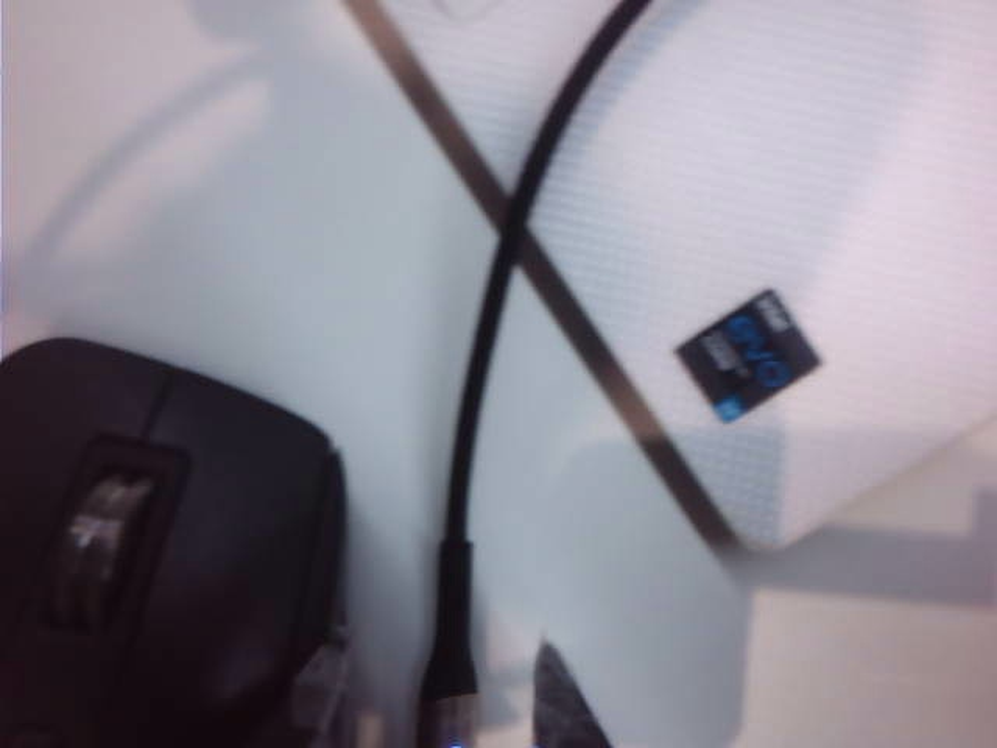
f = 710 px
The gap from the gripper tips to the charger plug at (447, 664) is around 19 mm.
